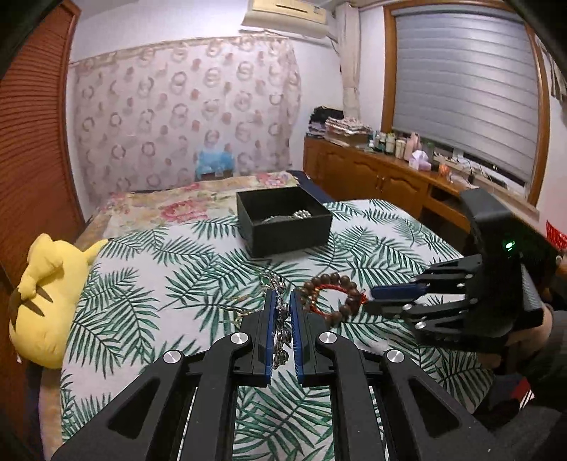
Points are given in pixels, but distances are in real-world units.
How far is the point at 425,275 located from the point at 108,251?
0.48 meters

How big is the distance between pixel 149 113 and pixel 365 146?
1.97m

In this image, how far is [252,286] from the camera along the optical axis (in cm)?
27.5

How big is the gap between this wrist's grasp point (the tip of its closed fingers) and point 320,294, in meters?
0.15

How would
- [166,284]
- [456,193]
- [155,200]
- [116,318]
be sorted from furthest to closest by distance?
[155,200] → [456,193] → [166,284] → [116,318]

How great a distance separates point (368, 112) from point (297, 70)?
86.3cm

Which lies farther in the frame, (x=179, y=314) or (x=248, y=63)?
(x=248, y=63)

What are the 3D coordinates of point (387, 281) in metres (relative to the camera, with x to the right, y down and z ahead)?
(0.153, 0.058, 0.291)

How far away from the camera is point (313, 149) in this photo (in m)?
2.15

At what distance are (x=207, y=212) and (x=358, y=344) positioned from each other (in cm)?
103.0

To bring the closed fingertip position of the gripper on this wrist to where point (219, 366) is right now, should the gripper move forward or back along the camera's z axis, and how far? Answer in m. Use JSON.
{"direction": "back", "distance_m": 0.074}

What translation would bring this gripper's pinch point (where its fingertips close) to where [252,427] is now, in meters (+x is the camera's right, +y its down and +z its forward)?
(-0.026, 0.121, 0.002)

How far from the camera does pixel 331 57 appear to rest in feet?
5.85

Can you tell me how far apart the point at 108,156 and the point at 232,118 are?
1.29 metres

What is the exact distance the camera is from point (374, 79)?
1.57 metres

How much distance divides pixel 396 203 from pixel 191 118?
1899 mm

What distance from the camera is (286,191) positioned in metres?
0.42

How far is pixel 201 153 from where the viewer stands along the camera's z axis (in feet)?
6.25

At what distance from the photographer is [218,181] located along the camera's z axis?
1424 millimetres

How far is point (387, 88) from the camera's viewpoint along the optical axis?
4.876 feet

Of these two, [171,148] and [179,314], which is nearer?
[179,314]

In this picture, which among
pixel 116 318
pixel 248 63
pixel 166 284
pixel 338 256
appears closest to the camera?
pixel 116 318

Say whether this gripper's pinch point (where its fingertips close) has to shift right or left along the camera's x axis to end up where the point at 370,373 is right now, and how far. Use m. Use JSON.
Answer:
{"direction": "right", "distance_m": 0.028}

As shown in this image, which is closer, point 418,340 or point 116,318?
point 418,340

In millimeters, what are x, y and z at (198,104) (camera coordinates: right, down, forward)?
(-794, -1281, 1636)

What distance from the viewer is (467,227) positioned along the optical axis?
896mm

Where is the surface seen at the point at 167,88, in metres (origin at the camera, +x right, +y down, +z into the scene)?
(-1.054, -1.392, 1.413)
